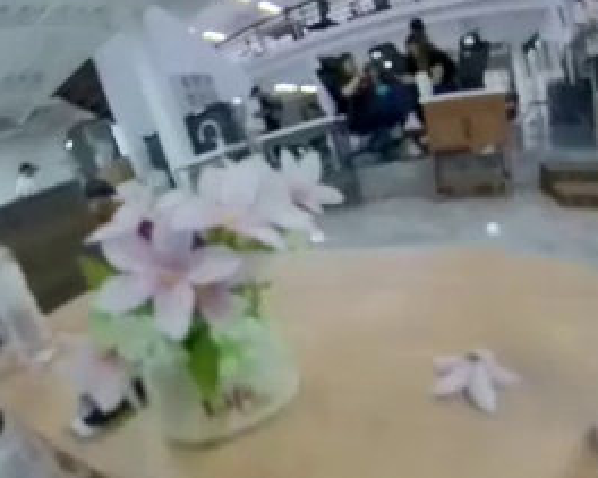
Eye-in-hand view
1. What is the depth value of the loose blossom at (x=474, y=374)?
25.4 cm.
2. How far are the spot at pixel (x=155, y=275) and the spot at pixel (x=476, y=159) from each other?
314.2 cm.
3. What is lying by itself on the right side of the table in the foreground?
It is a single pale pink flower.
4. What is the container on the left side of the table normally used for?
Holding flowers
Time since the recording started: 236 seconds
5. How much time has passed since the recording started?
236 seconds have passed since the recording started.
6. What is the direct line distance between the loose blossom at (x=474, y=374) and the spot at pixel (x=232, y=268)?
20.9 cm.
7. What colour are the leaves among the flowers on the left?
Green
